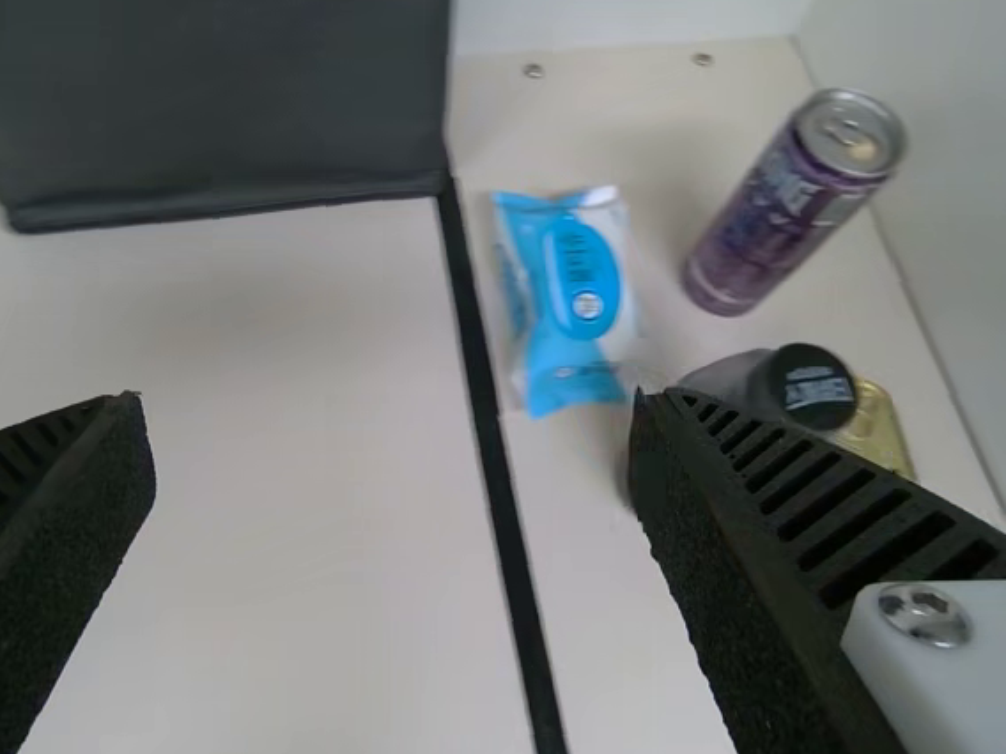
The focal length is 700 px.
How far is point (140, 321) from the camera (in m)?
0.444
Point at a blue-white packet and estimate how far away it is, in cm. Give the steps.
Position in the image: (578, 344)
Endpoints: (508, 306), (633, 290)
Apparent size = sqrt((633 - 508)^2 + (306 - 290)^2) = 126 px
Real size: about 7.9 cm
Depth = focal length * real size / apparent size = 700 * 7.9 / 126 = 43.9 cm
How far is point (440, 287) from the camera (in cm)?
46.8
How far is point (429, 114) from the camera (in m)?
0.433
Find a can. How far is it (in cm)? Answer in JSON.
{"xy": [838, 149], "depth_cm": 33.9}
